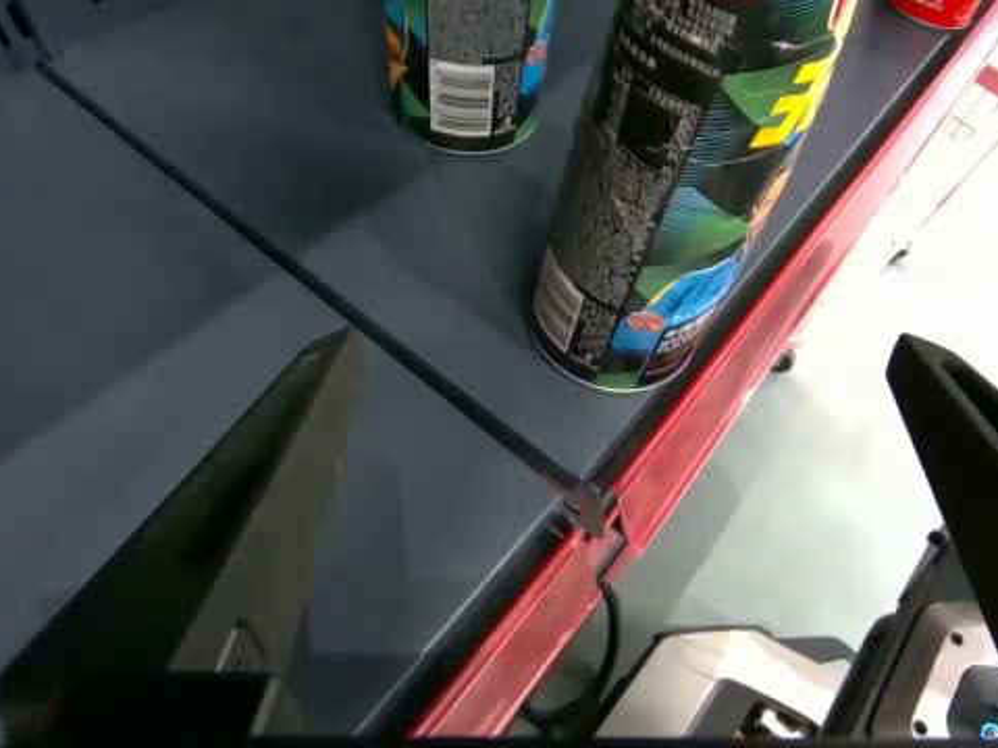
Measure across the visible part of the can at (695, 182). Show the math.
Actual size ≈ 5.7 cm
Opposite edges: (575, 137), (769, 211)
Size in pixels = √((769 - 575)² + (211 - 137)²) = 208 px
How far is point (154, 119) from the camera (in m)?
0.28
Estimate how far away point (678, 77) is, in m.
0.15
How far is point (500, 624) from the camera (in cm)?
20.7
